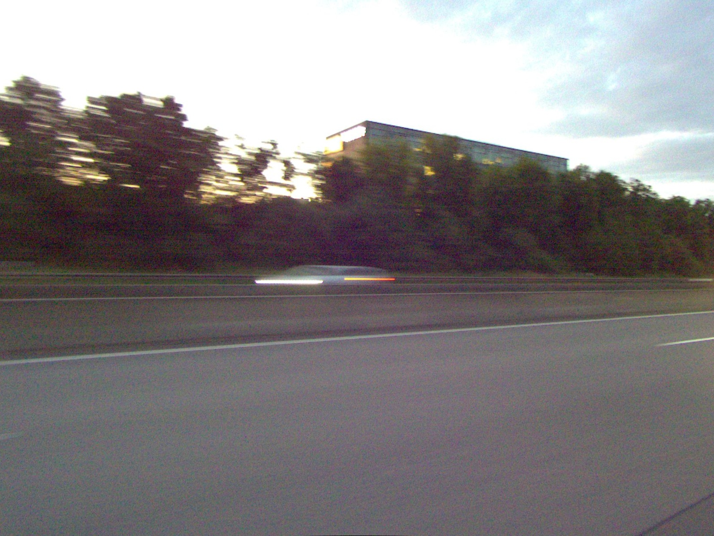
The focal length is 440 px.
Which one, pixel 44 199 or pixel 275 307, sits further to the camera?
pixel 44 199

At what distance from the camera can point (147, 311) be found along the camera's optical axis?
815 cm

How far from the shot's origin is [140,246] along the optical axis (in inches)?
1230

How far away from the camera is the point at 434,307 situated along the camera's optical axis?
1162 cm

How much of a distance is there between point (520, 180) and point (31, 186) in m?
48.6

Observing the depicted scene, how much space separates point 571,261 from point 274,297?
56.6 m

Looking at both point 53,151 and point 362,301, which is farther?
point 53,151

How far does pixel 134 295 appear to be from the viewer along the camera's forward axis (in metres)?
9.96

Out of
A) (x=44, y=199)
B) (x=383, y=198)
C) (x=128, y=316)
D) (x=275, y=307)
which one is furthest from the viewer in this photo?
(x=383, y=198)

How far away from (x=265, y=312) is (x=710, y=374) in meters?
7.79

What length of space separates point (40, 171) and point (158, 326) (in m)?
27.8

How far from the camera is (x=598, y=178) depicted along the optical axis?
6307cm

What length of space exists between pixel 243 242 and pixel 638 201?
68300 mm

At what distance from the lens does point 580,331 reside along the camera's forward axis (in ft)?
36.0

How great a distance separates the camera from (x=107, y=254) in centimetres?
3050

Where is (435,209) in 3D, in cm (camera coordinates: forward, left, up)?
(4767, -855, 606)

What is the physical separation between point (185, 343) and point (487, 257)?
150 feet

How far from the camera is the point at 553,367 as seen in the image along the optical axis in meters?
6.85

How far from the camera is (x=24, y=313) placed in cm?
723

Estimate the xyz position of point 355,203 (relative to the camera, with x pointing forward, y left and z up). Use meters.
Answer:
(42.82, 0.08, 6.05)

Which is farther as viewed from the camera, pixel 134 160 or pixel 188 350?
pixel 134 160

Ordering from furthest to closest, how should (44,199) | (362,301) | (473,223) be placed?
(473,223)
(44,199)
(362,301)

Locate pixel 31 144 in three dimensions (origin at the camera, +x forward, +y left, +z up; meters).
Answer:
(28.29, 20.74, 7.56)
